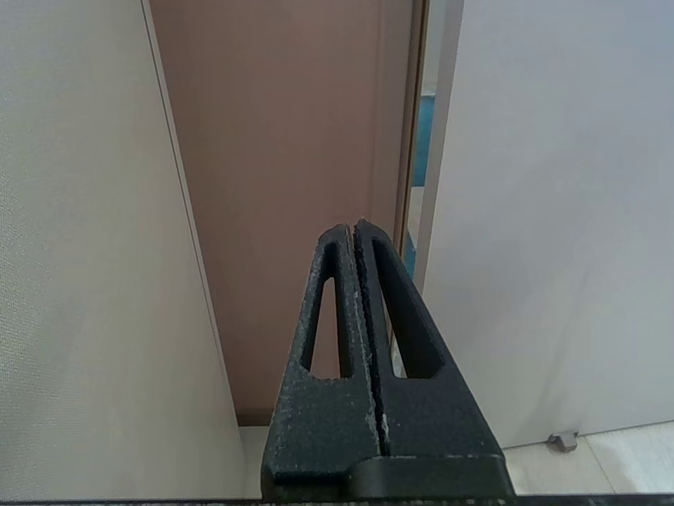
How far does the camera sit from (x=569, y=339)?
70.8 cm

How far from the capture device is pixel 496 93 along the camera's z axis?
1.577ft

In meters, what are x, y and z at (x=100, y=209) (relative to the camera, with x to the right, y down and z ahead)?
(-0.167, -0.031, 0.312)

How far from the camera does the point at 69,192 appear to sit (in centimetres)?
27.1

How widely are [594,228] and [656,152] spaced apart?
0.349 ft

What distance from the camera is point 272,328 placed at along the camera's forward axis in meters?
0.830

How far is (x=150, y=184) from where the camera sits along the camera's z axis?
0.419 metres

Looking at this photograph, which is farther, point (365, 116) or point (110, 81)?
point (365, 116)

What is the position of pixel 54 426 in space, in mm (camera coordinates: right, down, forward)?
(-160, 98, 246)

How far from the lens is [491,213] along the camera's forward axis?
564 mm

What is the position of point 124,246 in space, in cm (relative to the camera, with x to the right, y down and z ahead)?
(-16.8, -0.5, 35.1)

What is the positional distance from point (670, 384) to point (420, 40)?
2.398 feet

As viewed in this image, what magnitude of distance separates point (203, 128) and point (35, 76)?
0.380 m

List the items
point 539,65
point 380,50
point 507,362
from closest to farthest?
point 539,65 < point 380,50 < point 507,362

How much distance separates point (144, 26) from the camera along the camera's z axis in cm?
42.8

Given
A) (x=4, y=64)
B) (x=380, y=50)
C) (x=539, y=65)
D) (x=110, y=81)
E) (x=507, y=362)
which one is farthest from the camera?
(x=507, y=362)

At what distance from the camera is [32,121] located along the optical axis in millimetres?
236

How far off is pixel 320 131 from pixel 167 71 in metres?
0.211

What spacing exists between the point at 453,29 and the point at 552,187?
8.73 inches

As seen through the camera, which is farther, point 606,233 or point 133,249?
point 606,233

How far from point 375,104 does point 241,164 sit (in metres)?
0.203

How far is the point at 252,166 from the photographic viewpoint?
2.134ft

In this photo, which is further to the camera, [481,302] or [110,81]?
[481,302]
